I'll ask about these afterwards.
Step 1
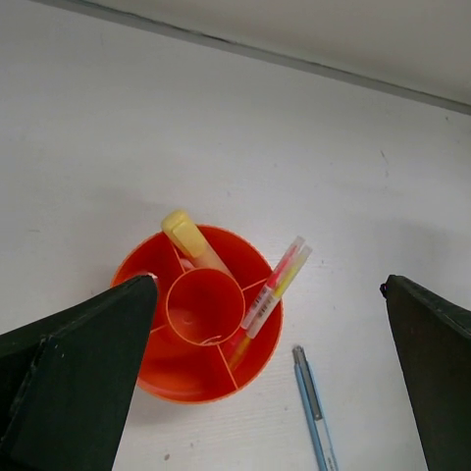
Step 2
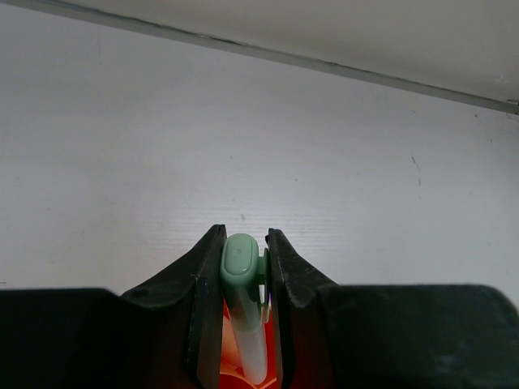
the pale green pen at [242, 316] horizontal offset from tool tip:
left: 0.2 centimeters
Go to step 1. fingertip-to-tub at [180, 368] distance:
22.8 centimeters
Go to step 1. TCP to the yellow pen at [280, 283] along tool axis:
10.4 centimeters
